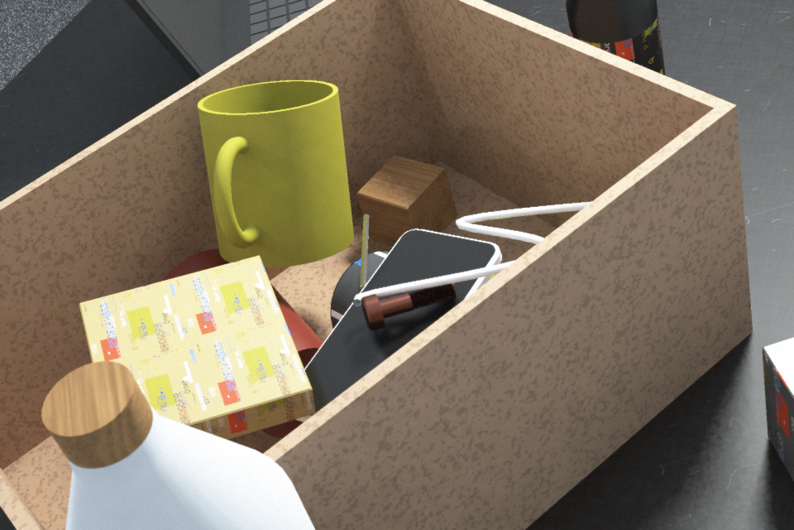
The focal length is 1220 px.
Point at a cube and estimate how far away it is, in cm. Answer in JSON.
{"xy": [407, 199], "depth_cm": 83.1}
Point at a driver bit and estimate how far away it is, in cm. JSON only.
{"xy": [364, 251], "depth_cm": 74.3}
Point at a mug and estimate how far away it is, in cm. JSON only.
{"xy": [277, 171], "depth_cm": 72.5}
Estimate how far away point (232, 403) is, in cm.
61.8
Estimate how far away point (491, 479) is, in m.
0.63
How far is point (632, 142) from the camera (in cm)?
70.6
